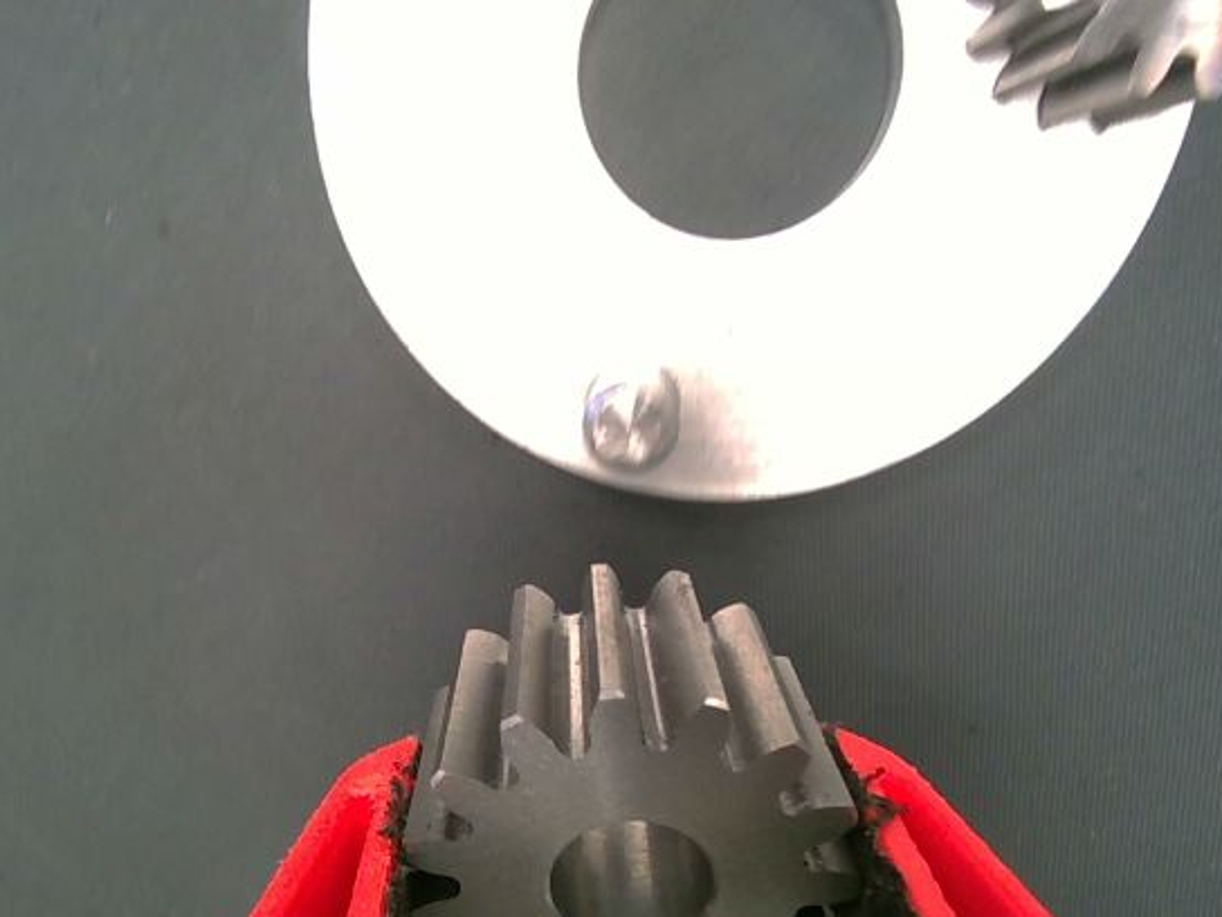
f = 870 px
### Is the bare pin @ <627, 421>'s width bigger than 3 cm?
no

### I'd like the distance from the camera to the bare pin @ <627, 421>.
It's roughly 0.152 m from the lens.

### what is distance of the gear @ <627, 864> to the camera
It's about 0.089 m away.

